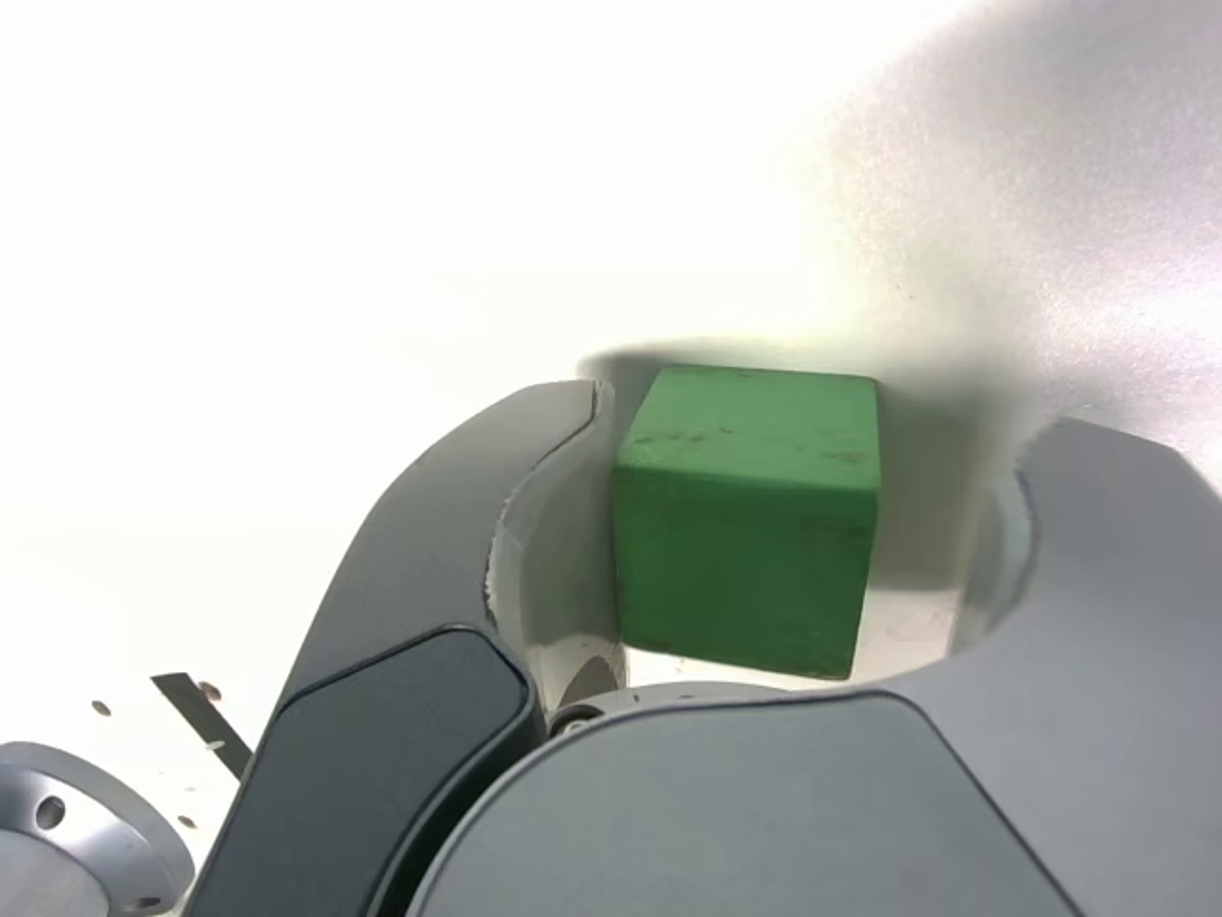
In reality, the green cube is 1.6 inches wide.
